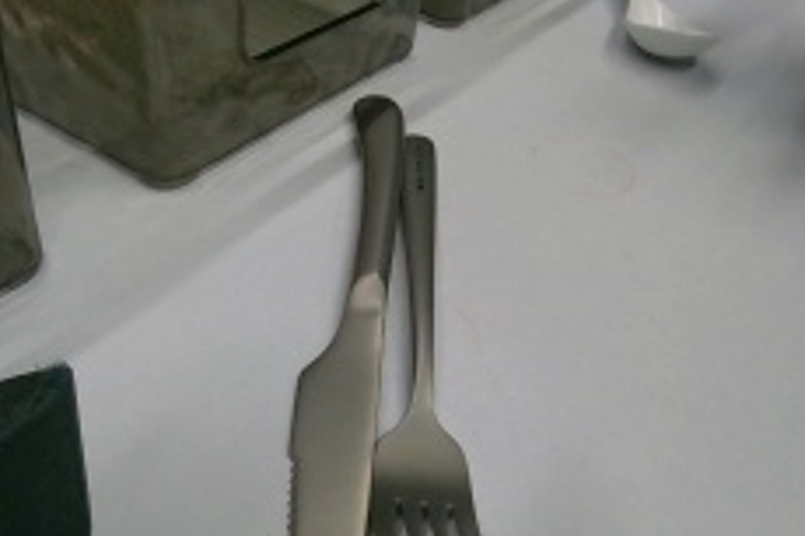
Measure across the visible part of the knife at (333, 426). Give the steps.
Actual size ≈ 2.0 cm
Edges: (295, 423), (376, 431)
Size in the image = √((376 − 295)² + (431 − 423)²) = 81 px
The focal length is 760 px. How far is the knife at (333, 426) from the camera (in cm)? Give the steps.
Distance = focal length × actual size ÷ size in the image = 760 × 2.0 ÷ 81 = 18.8 cm
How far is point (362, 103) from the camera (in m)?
0.29
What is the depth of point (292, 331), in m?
0.21
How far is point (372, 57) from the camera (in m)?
0.30
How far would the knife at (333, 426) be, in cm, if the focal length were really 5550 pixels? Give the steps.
Distance = focal length × actual size ÷ size in the image = 5550 × 2.0 ÷ 81 = 137.0 cm
